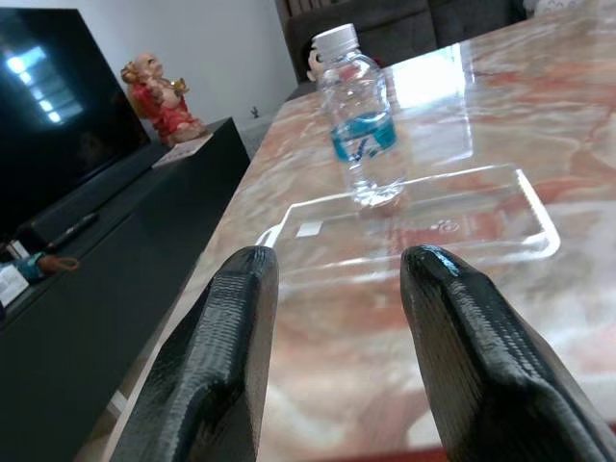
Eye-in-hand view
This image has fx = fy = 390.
Comparing how far the spot at (472, 242) and the spot at (64, 448) are from the camera, the nearer is the spot at (472, 242).
By my estimate, the spot at (420, 218) is 286mm from the camera.
The spot at (363, 308) lies at roughly 227mm from the camera.
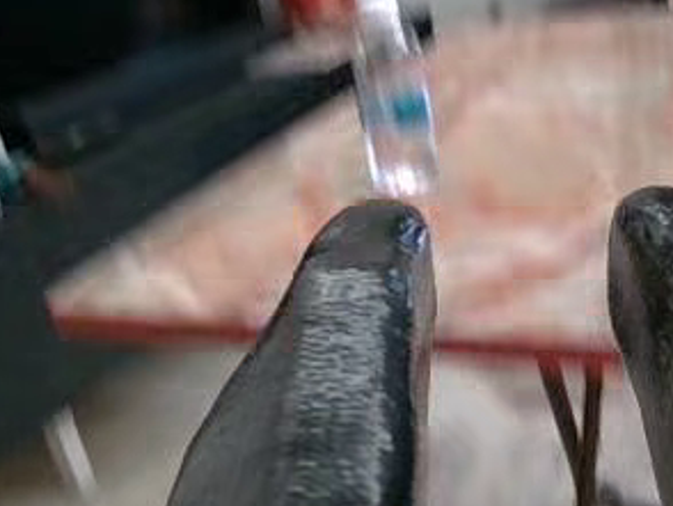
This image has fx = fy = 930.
Comparing how far the spot at (191, 282) and the bottle seen at (390, 111) are from the camera, the nearer is the spot at (191, 282).
By my estimate, the spot at (268, 356) is 68mm from the camera.
The spot at (294, 227) lies at roughly 627mm from the camera.
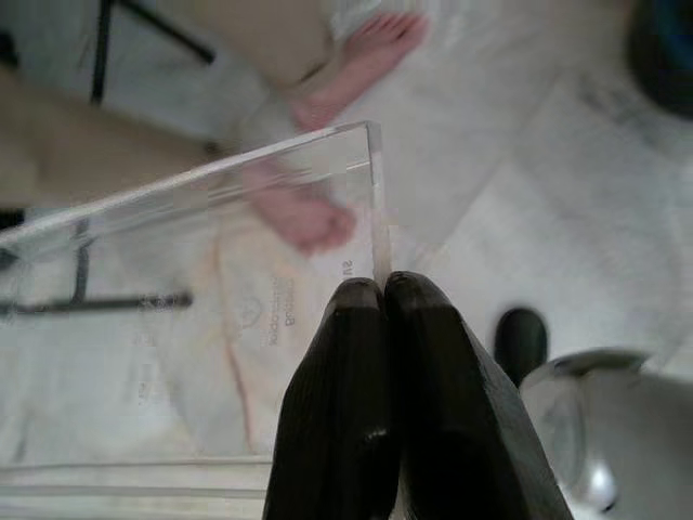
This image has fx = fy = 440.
Comparing how far the spot at (203, 125) and the spot at (554, 171) are from the camera, the nearer is the spot at (554, 171).
By my estimate, the spot at (604, 220) is 590mm from the camera.
The spot at (553, 203) lies at roughly 605mm from the camera.
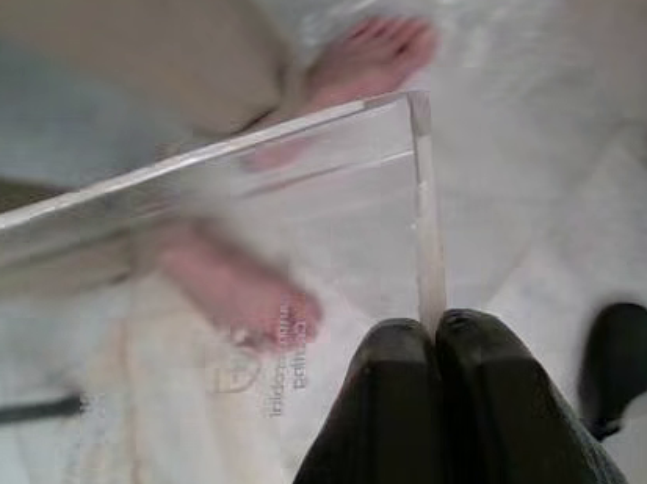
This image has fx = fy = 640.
Comparing how far the spot at (21, 101) and the spot at (502, 119) are from the camera, the nearer is the spot at (502, 119).
By my estimate, the spot at (400, 368) is 71mm from the camera.
The spot at (572, 428) lies at roughly 63mm from the camera.
